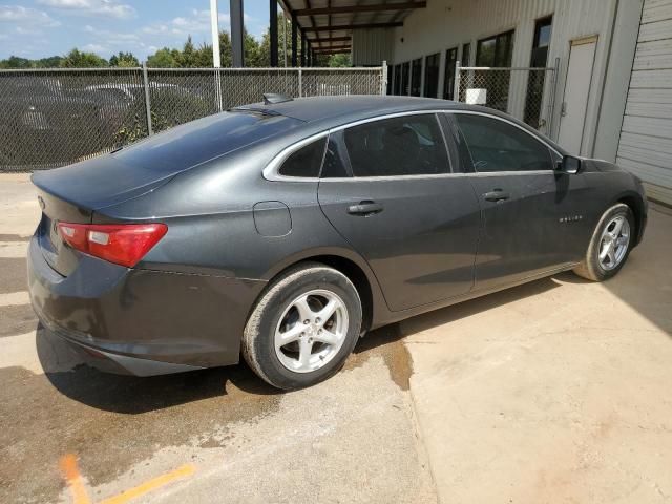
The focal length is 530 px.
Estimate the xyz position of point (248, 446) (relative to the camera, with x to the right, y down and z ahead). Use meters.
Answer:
(-0.44, 0.97, 2.62)

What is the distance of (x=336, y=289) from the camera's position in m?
3.01

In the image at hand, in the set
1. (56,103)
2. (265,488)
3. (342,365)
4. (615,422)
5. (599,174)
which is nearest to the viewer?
(265,488)

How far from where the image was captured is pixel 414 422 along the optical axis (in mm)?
2809

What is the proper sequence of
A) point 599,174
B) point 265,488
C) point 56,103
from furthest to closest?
point 56,103 → point 599,174 → point 265,488

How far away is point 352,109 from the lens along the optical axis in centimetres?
326

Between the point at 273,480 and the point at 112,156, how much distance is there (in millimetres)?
2195

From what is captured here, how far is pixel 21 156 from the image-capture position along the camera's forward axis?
10297 mm

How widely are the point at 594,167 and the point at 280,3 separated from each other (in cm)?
1762

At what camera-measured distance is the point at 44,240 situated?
3.02 meters

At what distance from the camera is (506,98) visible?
42.0 ft

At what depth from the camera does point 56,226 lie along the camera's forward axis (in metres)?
2.76

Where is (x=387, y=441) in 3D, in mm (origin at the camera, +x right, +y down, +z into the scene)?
(262, 954, 2654)

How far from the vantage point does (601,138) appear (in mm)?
8930

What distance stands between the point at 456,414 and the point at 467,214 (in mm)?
1310

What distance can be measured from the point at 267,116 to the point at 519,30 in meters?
10.7

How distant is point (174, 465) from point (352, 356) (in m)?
1.37

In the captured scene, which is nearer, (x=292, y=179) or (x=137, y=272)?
(x=137, y=272)

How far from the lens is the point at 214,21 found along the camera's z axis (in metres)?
12.6

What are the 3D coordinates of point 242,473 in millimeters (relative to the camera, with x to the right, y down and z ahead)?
(-434, 1021, 2436)

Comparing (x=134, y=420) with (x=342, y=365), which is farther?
(x=342, y=365)

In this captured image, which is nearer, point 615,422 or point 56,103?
point 615,422

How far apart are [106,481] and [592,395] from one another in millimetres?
2601
